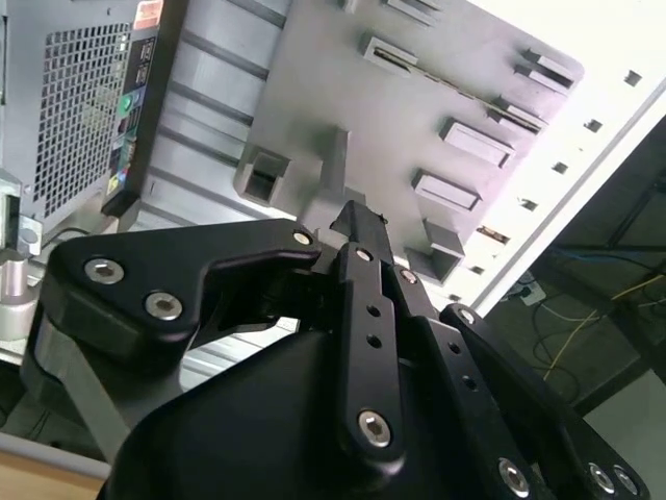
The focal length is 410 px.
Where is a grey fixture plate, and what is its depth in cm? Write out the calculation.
Position in the image: (323, 88)
Edge pixels: (272, 67), (520, 161)
Apparent size = √((520 - 272)² + (161 - 67)²) = 265 px
Real size ≈ 21.3 cm
Distance = focal length × real size / apparent size = 410 × 21.3 / 265 = 33.0 cm
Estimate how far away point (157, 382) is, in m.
0.072
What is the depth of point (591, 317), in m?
1.473
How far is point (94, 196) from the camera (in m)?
0.301
